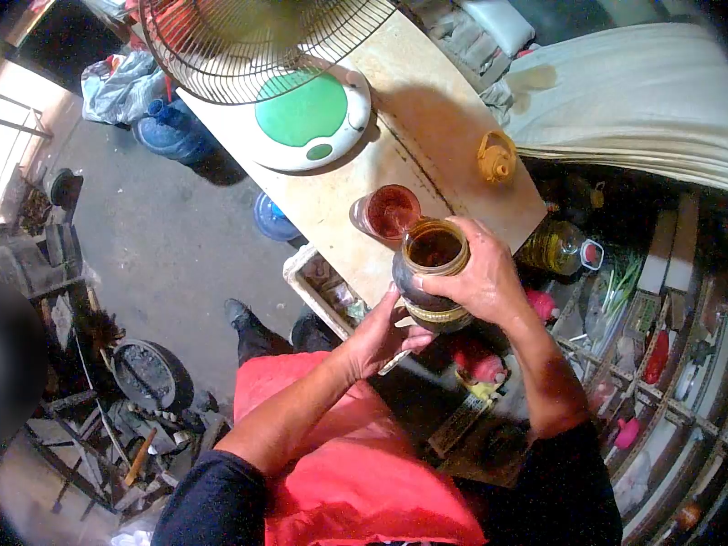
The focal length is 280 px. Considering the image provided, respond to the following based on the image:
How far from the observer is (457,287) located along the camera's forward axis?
29.8 cm

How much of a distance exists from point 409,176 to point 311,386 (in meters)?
0.42

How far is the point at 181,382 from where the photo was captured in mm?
1049

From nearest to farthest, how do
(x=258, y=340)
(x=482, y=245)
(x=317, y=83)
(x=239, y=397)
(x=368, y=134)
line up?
(x=482, y=245) → (x=317, y=83) → (x=368, y=134) → (x=239, y=397) → (x=258, y=340)

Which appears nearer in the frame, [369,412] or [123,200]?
[369,412]

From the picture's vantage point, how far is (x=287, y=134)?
1.391 feet

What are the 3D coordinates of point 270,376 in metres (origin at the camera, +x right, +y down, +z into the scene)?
(-0.241, 0.267, 0.660)

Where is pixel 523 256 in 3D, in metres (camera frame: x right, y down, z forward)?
(0.799, -0.083, 1.241)

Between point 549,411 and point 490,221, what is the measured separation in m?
0.45

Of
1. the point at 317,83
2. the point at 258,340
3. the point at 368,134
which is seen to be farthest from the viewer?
the point at 258,340

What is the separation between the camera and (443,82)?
509mm

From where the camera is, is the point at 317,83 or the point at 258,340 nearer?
the point at 317,83

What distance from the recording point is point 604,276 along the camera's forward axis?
105.2 cm

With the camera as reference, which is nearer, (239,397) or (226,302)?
(239,397)

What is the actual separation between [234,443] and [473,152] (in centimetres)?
68.2

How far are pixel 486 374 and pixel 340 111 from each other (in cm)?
109.5

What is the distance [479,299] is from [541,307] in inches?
42.80

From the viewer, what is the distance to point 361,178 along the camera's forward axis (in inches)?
20.21

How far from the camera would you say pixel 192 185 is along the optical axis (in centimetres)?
96.9

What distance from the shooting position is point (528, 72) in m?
1.03

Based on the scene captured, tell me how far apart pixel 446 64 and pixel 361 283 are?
55.3cm

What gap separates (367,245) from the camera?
0.54 metres

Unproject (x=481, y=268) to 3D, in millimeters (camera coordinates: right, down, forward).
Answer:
(128, -5, 287)
